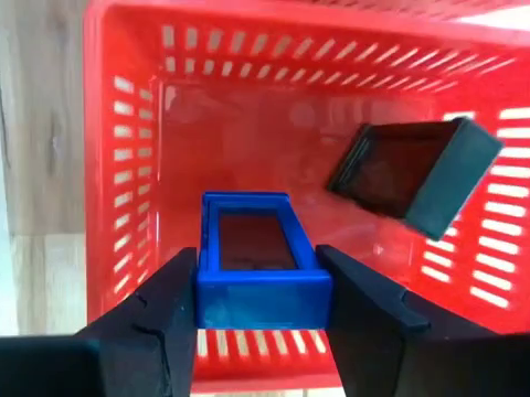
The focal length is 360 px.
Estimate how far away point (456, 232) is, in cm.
15.2
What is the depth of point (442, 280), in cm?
15.7
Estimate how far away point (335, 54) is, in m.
0.116
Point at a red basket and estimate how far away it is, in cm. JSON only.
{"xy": [236, 86], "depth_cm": 14.7}
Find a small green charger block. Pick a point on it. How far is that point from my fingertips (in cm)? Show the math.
Where the fingertips would meet: pixel (264, 258), depth ≈ 10.9 cm
Small green charger block: pixel (415, 164), depth ≈ 10.9 cm
Ahead = object depth − fingertip depth = 10.9 − 10.9 = 0.0 cm
Right of the fingertips ≈ 4.7 cm
Down from the fingertips ≈ -2.8 cm
Distance = √(ahead² + right² + down²) = √(0.0² + 4.7² + (-2.8)²) = 5.5 cm
